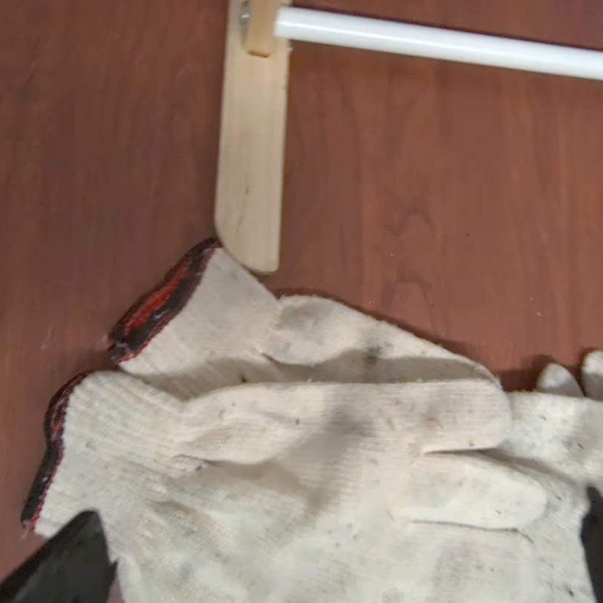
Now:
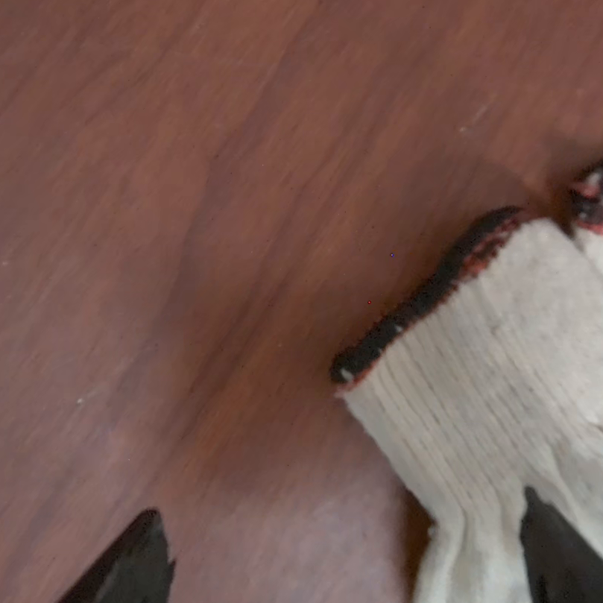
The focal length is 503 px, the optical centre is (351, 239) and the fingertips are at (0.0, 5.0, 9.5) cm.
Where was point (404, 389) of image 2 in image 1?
[68, 505]
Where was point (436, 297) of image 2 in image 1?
[52, 451]
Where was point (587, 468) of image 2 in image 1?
[179, 481]
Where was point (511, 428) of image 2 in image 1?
[133, 488]
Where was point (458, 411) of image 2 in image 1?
[104, 498]
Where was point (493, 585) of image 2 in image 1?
[161, 574]
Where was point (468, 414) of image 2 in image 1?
[110, 495]
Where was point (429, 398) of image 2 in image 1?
[85, 500]
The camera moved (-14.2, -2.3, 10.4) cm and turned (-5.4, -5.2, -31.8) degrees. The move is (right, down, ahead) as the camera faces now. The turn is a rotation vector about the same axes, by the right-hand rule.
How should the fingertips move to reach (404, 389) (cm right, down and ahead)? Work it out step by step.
Same point in image 1: (68, 505)
Lens distortion: small
Corrected for the turn = (68, 505) rotated by (5.4, 5.2, 31.8) degrees = (54, 278)
Disparity in x = 54 - 404 = -350 px
Pixels from centre = 54 - 351 = -297 px
Depth = (focal length * move right - pixels from centre * move ahead) / disparity = (503 * (-14.2) - (-297) * 10.4) / (-350) = (-7142.6 - (-3088.8)) / (-350) = -4053.8 / (-350) = 11.6 cm
Right of the camera ~ 1.2 cm
Down from the camera ~ 3.2 cm
From the fingertips = (right, down, depth) - fingertips = (1.2, 3.2, 11.6) - (0.0, 5.0, 9.5) = (1.2, -1.8, 2.1) cm
Is that point where the fingertips would close? no
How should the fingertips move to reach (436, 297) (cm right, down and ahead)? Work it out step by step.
Same point in image 1: (52, 451)
Lens distortion: small
Corrected for the turn = (52, 451) rotated by (5.4, 5.2, 31.8) degrees = (65, 228)
Disparity in x = 65 - 436 = -371 px
Pixels from centre = 65 - 351 = -286 px
Depth = (focal length * move right - pixels from centre * move ahead) / disparity = (503 * (-14.2) - (-286) * 10.4) / (-371) = (-7142.6 - (-2974.4)) / (-371) = -4168.2 / (-371) = 11.2 cm
Right of the camera = (x - centre x) * depth / focal length = (436 - 351) * 11.2 / 503 = 1.9 cm
Down from the camera = (y - centre y) * depth / focal length = (297 - 239) * 11.2 / 503 = 1.3 cm
From the fingertips = (right, down, depth) - fingertips = (1.9, 1.3, 11.2) - (0.0, 5.0, 9.5) = (1.9, -3.7, 1.7) cm
Is that point where the fingertips would close? no
